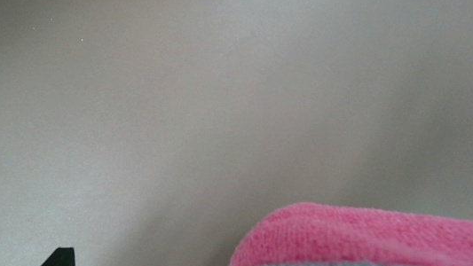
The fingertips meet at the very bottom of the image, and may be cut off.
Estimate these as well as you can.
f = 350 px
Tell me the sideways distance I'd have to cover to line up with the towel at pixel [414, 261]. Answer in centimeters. Laterally, the towel lies away from the gripper tips by 8.2 cm to the right.
